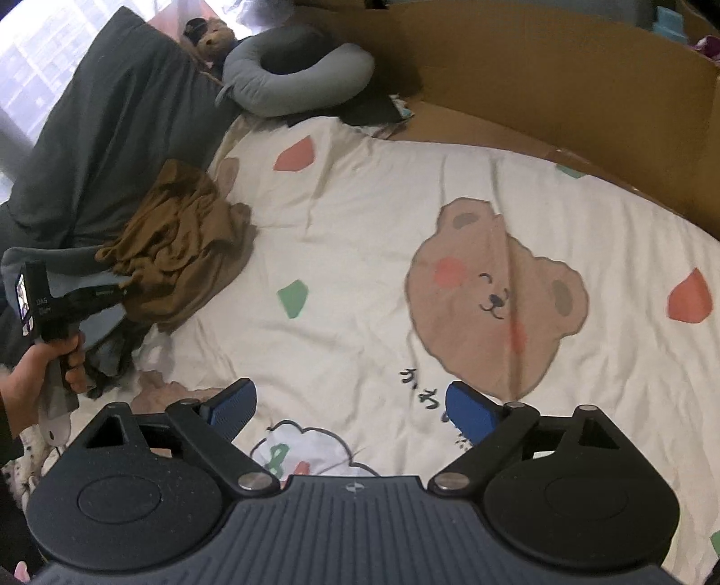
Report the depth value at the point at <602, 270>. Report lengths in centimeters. I'd say 26.7 centimeters.
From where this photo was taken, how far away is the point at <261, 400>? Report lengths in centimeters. I'd estimate 34.1 centimeters.
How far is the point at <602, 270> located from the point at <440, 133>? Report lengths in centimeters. It's about 34.2 centimeters.
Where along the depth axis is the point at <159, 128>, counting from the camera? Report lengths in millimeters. The camera is 501 millimeters from the point at <159, 128>.
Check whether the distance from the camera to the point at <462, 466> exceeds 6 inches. nope
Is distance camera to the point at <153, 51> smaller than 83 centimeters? yep
